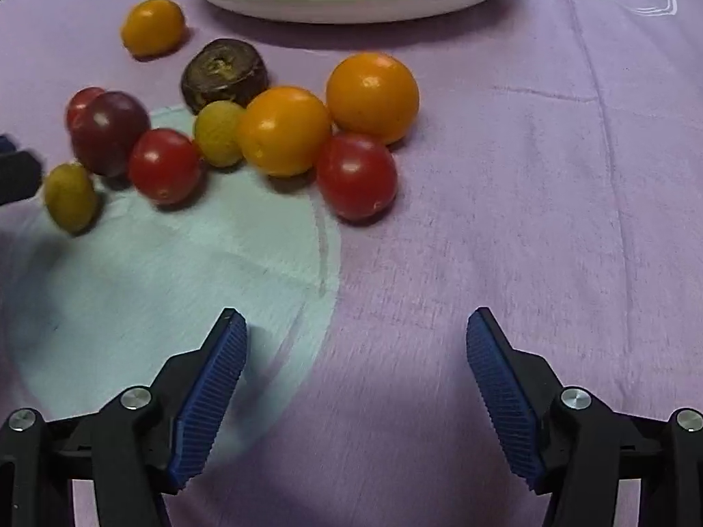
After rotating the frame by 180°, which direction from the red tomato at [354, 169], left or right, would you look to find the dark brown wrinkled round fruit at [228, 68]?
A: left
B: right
B
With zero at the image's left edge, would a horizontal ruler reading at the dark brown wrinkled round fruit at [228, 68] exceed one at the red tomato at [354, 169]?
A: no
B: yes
A
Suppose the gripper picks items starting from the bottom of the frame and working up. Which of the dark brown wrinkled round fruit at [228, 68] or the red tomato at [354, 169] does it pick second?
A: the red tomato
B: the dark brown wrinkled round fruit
B
